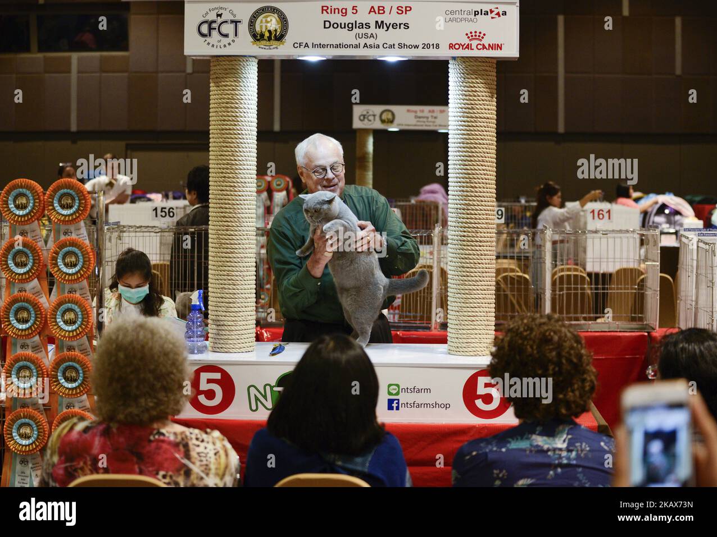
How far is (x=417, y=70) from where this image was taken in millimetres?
12901

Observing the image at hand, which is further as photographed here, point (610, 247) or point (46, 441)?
point (610, 247)

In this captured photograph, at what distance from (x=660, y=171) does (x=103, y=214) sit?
11.5 metres

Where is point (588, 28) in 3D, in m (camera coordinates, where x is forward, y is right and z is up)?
(12.82, 3.50, 3.66)

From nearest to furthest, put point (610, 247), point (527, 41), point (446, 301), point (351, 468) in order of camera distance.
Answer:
point (351, 468)
point (446, 301)
point (610, 247)
point (527, 41)

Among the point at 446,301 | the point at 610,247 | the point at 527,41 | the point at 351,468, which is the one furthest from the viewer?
the point at 527,41

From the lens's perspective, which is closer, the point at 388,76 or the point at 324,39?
the point at 324,39

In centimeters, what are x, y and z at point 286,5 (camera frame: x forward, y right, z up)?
(308, -26, 96)

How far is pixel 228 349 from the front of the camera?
3229mm

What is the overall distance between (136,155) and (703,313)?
10.4 m

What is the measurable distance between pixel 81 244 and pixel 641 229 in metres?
3.14

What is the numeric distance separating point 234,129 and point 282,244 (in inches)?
18.7

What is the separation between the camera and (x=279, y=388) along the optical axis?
3113mm

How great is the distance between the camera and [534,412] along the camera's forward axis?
1.89 meters

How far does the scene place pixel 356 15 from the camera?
3062 millimetres

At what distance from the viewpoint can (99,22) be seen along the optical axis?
12.8 metres

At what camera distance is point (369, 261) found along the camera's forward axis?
9.87 ft

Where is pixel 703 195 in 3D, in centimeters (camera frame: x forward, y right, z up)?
(1314, 537, 114)

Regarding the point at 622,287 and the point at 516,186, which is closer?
the point at 622,287

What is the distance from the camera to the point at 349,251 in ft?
9.72

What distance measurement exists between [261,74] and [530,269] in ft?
28.7

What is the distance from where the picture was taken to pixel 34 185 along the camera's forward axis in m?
3.16
